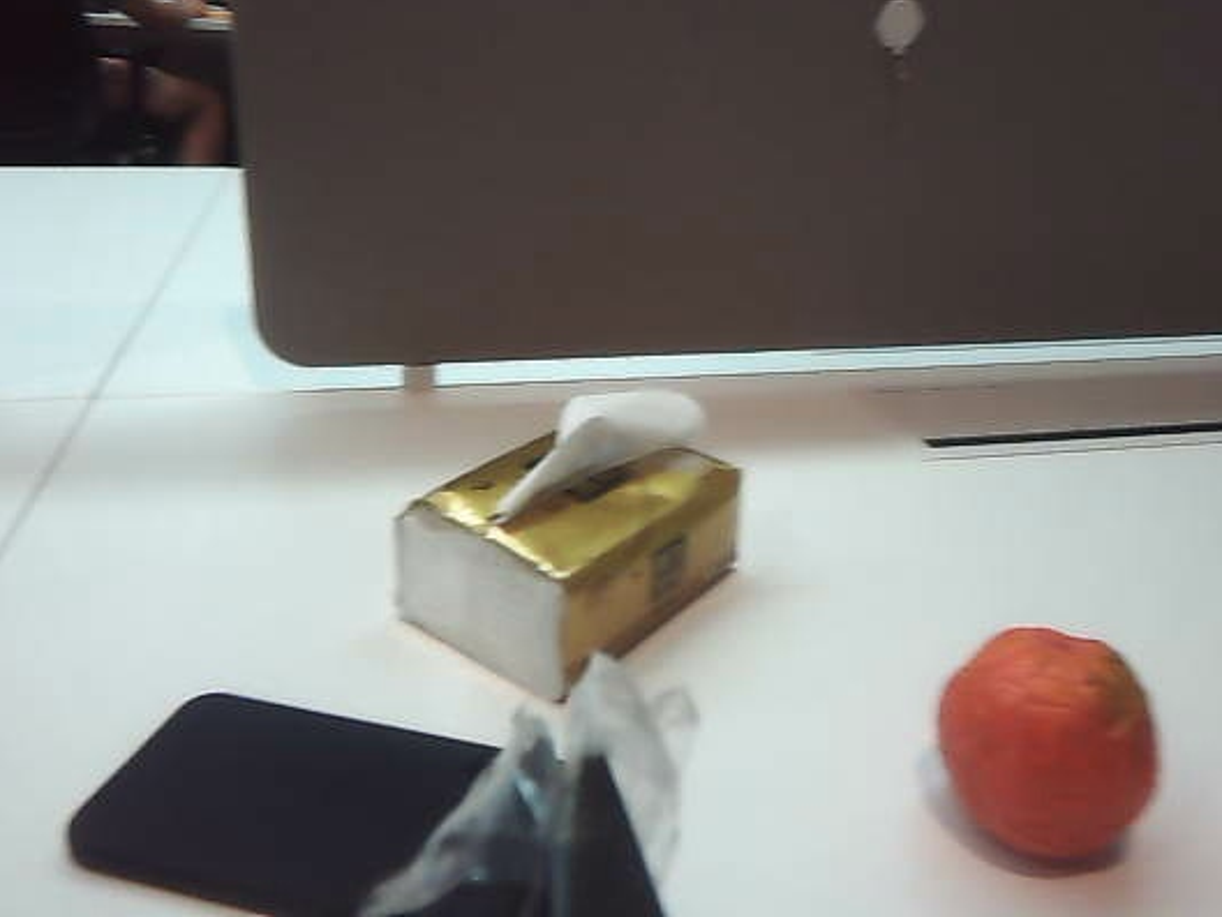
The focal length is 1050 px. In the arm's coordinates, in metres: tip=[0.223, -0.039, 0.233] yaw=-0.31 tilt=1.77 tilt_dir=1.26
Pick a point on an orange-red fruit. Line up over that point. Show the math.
Orange-red fruit: pixel (1049, 744)
Where the gripper would land: below the image
Error right in the image ≈ 0.137 m
Error up in the image ≈ 0.210 m
Image right, in the arm's axes = (cos(yaw), sin(yaw)) = (cos(-0.31), sin(-0.31)) = (0.952, -0.305)
Image up, in the arm's axes = (-sin(yaw), cos(yaw)) = (0.305, 0.952)
Move = error right × image right + error up × image up = 0.137 × (0.952, -0.305) + 0.210 × (0.305, 0.952) = (0.194, 0.158) m
New position = tip + move = (0.223, -0.039) + (0.194, 0.158) = (0.417, 0.119) m
Distance to move = √(0.194² + 0.158²) = 0.250 m
Lined up already (within 0.02 m)? 0.250 ≥ 0.02, so no
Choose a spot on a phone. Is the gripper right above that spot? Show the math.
Phone: pixel (278, 809)
Where the gripper would land: below the image
Error right in the image ≈ -0.119 m
Error up in the image ≈ 0.217 m
Image right, in the arm's axes = (cos(yaw), sin(yaw)) = (cos(-0.31), sin(-0.31)) = (0.952, -0.305)
Image up, in the arm's axes = (-sin(yaw), cos(yaw)) = (0.305, 0.952)
Move = error right × image right + error up × image up = -0.119 × (0.952, -0.305) + 0.217 × (0.305, 0.952) = (-0.047, 0.243) m
New position = tip + move = (0.223, -0.039) + (-0.047, 0.243) = (0.176, 0.204) m
Distance to move = √((-0.047)² + 0.243²) = 0.248 m
Lined up (within 0.02 m)? 0.248 ≥ 0.02, so no
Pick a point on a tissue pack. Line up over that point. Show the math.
Tissue pack: pixel (569, 557)
Where the gripper would land: below the image
Error right in the image ≈ -0.027 m
Error up in the image ≈ 0.300 m
Image right, in the arm's axes = (cos(yaw), sin(yaw)) = (cos(-0.31), sin(-0.31)) = (0.952, -0.305)
Image up, in the arm's axes = (-sin(yaw), cos(yaw)) = (0.305, 0.952)
Move = error right × image right + error up × image up = -0.027 × (0.952, -0.305) + 0.300 × (0.305, 0.952) = (0.066, 0.294) m
New position = tip + move = (0.223, -0.039) + (0.066, 0.294) = (0.289, 0.255) m
Distance to move = √(0.066² + 0.294²) = 0.301 m
Lined up already (within 0.02 m)? 0.301 ≥ 0.02, so no
